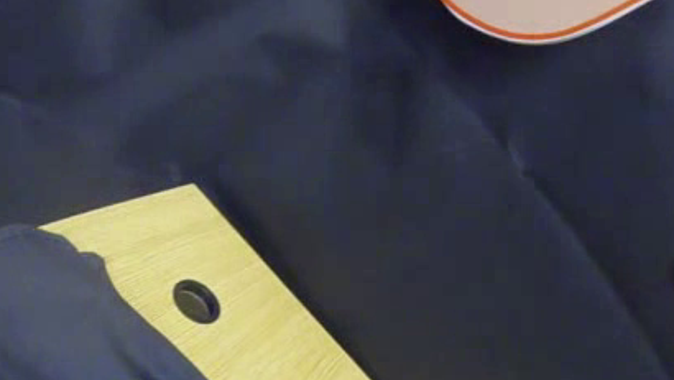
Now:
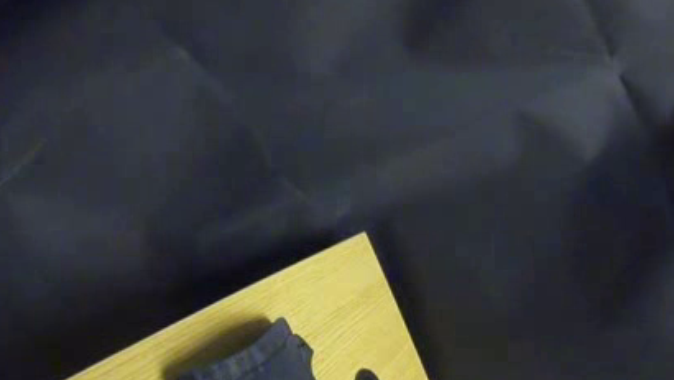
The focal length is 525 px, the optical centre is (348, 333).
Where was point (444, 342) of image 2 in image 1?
[289, 253]
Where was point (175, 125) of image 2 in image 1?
[23, 151]
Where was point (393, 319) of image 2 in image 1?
[234, 246]
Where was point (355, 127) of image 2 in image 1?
[149, 103]
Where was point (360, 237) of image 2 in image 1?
[187, 187]
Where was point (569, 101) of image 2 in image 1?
[300, 11]
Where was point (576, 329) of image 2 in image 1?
[382, 193]
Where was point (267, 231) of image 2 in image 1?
hidden
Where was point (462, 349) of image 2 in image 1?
[305, 253]
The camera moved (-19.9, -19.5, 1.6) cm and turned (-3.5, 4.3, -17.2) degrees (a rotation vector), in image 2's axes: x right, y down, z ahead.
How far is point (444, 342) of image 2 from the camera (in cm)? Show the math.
Same point in image 1: (289, 253)
Lens distortion: too large to triangulate
Depth ~ 63.8 cm
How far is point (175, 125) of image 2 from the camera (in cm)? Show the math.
Same point in image 1: (23, 151)
Lens distortion: too large to triangulate
Depth ~ 54.1 cm
